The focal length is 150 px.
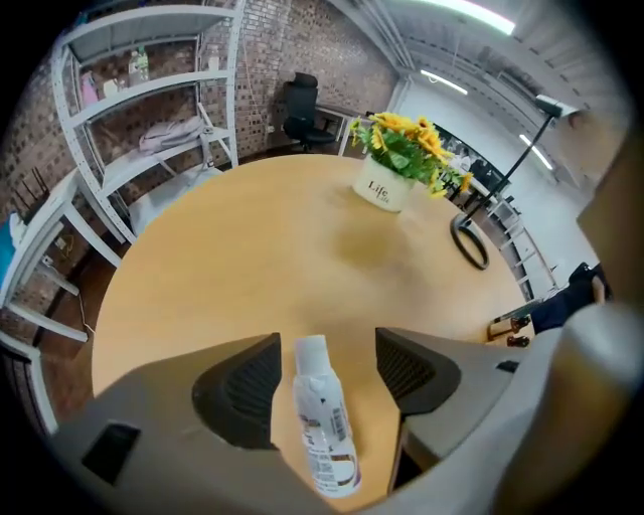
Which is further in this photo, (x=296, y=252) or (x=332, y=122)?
(x=332, y=122)

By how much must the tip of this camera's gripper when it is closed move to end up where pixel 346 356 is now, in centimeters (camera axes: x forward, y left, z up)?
(2.5, -1.4, -5.1)

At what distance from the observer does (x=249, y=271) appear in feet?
0.538

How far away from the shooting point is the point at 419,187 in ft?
1.456

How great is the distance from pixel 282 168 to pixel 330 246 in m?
0.231

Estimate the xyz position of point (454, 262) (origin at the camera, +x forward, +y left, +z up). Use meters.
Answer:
(0.262, -0.269, -0.019)

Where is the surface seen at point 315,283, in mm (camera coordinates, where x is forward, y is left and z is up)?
(175, 11, -35)

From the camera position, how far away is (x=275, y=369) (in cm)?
7.4

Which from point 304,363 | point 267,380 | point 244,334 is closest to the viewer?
point 267,380

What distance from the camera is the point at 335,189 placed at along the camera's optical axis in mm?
299

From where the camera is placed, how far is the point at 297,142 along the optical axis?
2099 mm

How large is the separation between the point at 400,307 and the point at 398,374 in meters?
0.133

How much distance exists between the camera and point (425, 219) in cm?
32.3

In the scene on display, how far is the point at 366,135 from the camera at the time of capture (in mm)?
237

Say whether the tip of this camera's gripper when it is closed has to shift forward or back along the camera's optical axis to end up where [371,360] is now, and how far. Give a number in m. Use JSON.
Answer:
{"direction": "forward", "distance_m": 0.026}

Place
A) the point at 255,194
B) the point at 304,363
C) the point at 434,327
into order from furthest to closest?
the point at 255,194 → the point at 434,327 → the point at 304,363

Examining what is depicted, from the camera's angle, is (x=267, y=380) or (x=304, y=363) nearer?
(x=267, y=380)

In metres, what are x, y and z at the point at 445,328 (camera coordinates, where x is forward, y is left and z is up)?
(0.172, -0.173, -0.109)

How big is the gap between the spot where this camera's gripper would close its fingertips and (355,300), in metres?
0.069

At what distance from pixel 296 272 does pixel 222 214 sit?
0.147 m

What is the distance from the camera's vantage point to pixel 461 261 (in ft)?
0.892

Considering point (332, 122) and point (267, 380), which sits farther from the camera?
point (332, 122)

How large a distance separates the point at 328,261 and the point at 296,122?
1885 millimetres

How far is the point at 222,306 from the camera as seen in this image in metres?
0.135

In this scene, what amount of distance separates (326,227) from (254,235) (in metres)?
0.106

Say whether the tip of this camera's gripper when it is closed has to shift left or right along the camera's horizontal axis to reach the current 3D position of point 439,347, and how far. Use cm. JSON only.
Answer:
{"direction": "right", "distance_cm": 4.2}

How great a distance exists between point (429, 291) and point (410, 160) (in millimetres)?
209
